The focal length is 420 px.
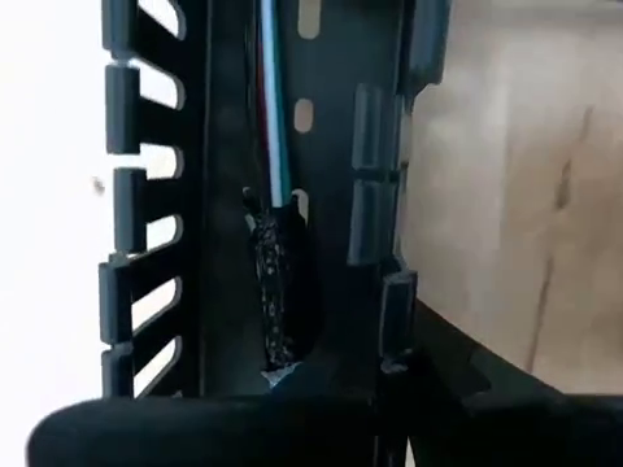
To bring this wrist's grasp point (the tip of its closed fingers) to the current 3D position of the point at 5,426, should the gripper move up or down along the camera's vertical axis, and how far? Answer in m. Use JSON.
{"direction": "down", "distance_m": 0.062}

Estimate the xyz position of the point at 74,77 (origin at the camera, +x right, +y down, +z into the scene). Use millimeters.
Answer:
(-78, -52, 146)

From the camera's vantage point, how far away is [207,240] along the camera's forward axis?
0.121 meters

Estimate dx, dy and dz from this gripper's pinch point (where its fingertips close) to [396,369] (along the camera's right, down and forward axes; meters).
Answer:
(-0.005, 0.004, -0.034)

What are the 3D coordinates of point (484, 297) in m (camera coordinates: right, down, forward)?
(0.043, 0.016, 0.100)

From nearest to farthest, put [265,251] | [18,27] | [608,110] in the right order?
[608,110], [265,251], [18,27]

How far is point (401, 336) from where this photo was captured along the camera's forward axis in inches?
2.93

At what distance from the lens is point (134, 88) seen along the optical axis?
0.089m

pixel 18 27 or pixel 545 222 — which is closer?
pixel 545 222

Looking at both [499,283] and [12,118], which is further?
[12,118]

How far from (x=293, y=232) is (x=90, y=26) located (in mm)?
99

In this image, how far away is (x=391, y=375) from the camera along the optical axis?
74mm

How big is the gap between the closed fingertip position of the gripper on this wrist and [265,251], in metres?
0.036

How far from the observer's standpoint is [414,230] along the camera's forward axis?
4.15 inches

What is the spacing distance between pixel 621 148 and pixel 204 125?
0.101 m

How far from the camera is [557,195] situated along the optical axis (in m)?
0.090

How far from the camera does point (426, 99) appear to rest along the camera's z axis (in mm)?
100

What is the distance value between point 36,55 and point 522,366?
0.181m

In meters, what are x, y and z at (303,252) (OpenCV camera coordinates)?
(-0.002, 0.005, 0.111)

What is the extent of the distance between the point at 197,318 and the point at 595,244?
0.104 m

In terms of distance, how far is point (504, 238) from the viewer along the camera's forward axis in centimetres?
9.6

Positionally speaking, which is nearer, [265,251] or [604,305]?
[604,305]

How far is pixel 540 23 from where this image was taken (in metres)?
0.087

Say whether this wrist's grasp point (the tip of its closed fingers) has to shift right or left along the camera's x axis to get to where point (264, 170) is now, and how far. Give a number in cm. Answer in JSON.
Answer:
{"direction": "left", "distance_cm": 3.2}

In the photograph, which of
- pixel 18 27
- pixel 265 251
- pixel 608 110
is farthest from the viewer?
pixel 18 27

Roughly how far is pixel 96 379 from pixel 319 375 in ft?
0.435
